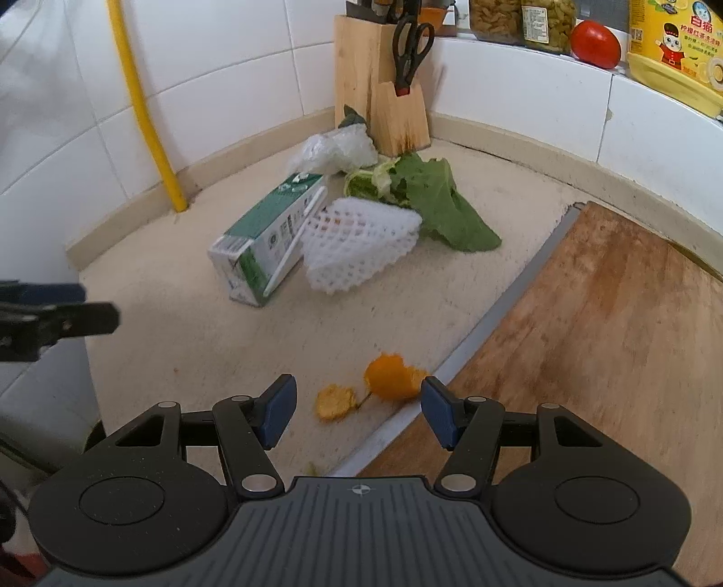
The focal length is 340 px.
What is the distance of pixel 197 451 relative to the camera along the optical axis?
187 millimetres

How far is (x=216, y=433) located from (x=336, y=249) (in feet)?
0.622

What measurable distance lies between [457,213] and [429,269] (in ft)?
0.266

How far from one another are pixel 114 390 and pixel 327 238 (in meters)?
0.224

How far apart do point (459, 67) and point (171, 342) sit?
1.663 ft

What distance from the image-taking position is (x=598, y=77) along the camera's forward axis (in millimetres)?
254

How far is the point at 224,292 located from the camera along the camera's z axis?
0.288m

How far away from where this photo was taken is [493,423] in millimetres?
80

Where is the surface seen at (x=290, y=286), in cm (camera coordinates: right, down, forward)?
(-5.9, -1.8, 28.4)

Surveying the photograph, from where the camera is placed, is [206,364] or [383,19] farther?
[383,19]

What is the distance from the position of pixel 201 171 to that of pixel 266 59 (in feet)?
0.684

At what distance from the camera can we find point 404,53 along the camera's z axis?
0.339 m

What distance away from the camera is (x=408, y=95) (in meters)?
0.399

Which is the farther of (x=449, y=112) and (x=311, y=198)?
(x=449, y=112)

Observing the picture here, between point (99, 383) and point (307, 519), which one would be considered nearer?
point (307, 519)

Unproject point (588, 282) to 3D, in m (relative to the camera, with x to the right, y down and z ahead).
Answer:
(0.177, -0.019, 0.219)

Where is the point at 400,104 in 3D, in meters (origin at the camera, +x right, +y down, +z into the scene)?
(0.055, -0.276, 0.401)

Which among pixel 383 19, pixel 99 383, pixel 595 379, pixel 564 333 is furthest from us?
pixel 383 19

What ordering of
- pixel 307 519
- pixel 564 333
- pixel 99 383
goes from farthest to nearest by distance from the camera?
pixel 99 383, pixel 564 333, pixel 307 519

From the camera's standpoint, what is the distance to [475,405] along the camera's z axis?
0.093 meters

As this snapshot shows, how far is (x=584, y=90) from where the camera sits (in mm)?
279

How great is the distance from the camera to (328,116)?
1.761 ft

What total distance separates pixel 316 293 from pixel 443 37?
0.442m
